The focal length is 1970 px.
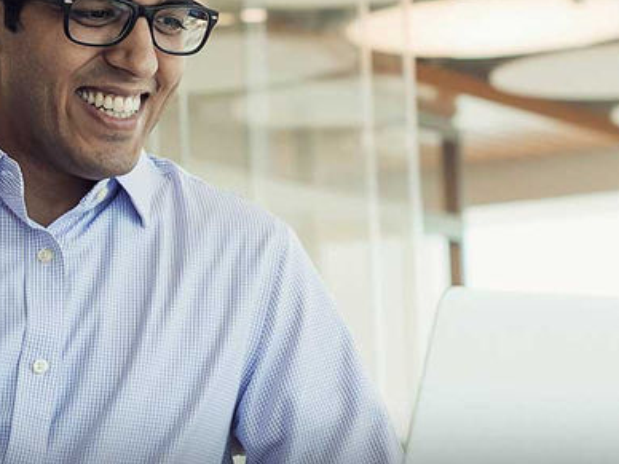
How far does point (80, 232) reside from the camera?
1.66m

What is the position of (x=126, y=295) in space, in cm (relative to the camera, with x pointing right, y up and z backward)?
(-15, -5, -163)

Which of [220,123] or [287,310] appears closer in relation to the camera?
[287,310]

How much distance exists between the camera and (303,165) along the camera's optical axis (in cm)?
442

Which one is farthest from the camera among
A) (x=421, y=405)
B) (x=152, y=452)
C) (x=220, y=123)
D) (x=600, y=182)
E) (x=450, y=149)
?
(x=600, y=182)

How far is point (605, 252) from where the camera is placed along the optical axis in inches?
491

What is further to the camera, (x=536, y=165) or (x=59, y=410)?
(x=536, y=165)

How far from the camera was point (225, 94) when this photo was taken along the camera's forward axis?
414 cm

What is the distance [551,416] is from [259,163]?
3225 mm

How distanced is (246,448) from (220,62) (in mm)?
2524

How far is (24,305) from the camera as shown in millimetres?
1605

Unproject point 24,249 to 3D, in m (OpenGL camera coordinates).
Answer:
(-0.23, -0.01, -1.64)

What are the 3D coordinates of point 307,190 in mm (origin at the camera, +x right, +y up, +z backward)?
(-5, 93, -4417)

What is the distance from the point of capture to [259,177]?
4.22 meters

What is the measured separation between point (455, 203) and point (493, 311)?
19.0 ft

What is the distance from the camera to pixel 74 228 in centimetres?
165

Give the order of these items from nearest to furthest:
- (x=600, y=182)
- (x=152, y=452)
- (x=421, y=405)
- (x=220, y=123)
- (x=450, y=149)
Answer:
(x=421, y=405), (x=152, y=452), (x=220, y=123), (x=450, y=149), (x=600, y=182)

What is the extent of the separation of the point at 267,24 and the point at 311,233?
1.58ft

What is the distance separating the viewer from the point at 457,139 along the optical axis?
6.97 meters

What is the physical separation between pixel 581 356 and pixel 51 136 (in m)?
0.73

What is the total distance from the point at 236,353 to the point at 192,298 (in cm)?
6

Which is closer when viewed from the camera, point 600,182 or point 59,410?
point 59,410

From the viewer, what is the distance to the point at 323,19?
447 cm
